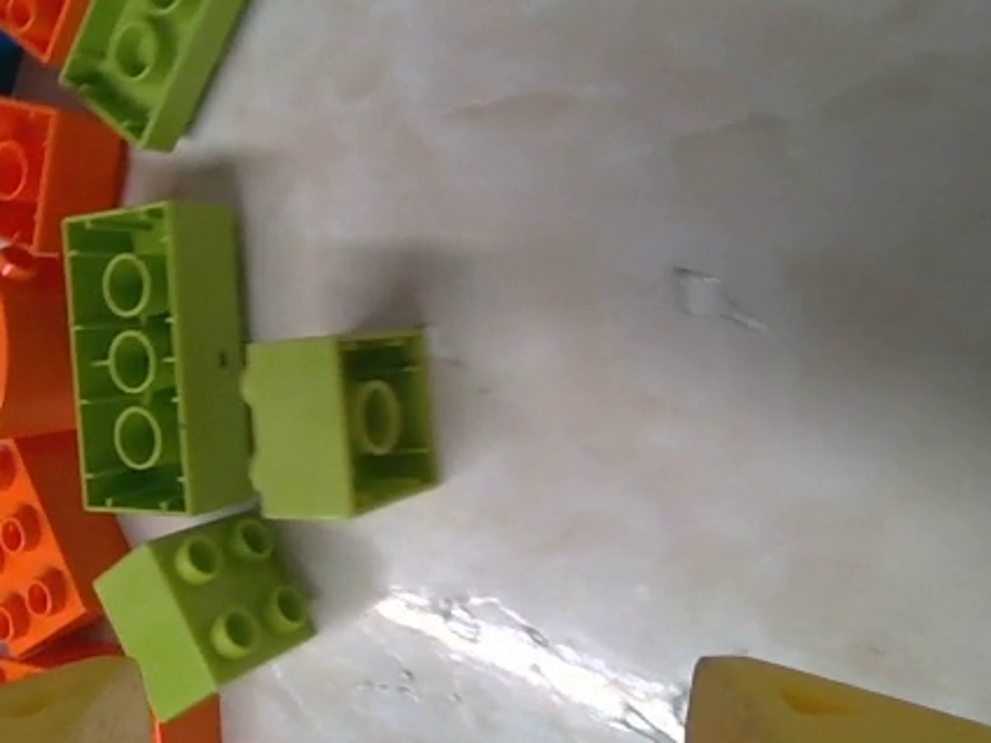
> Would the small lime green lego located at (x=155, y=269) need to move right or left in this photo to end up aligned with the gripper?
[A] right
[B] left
A
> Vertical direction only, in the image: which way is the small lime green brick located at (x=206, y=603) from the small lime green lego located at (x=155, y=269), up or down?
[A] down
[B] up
A
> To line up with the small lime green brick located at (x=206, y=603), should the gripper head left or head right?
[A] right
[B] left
B
